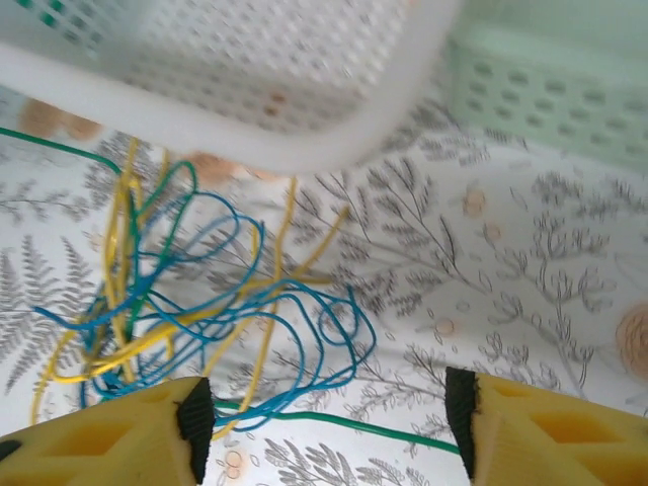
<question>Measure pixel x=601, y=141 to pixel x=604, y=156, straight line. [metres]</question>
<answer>~0.016 m</answer>
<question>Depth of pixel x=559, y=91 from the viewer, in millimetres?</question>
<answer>~158 mm</answer>
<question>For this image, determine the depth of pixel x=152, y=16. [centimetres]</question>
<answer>~27.8 cm</answer>
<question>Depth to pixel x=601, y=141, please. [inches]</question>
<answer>~7.1 in</answer>
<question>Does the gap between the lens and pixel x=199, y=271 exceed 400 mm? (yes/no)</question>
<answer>No</answer>
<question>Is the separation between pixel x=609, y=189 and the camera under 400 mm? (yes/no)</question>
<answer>Yes</answer>
